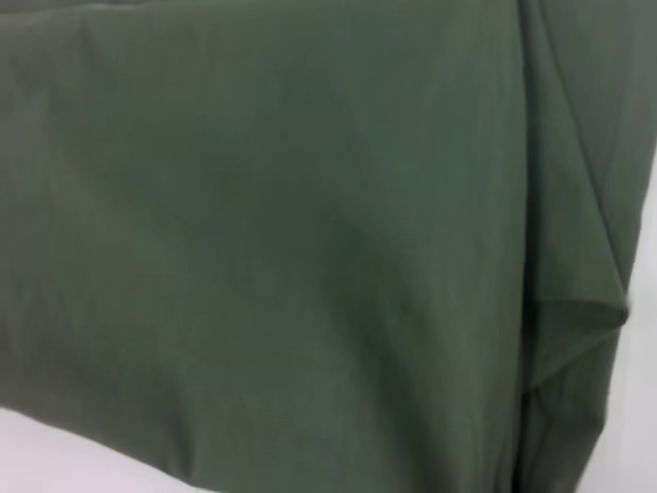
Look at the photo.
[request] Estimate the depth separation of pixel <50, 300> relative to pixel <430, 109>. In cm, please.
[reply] About 5.4 cm.
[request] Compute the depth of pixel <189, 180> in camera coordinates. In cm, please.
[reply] About 29.9 cm.
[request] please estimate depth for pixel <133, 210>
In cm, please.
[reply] About 30.8 cm.
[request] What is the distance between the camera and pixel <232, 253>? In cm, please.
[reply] About 28.0 cm.
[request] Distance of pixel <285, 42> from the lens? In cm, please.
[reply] About 29.5 cm.
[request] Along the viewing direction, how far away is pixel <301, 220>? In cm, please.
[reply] About 27.0 cm.
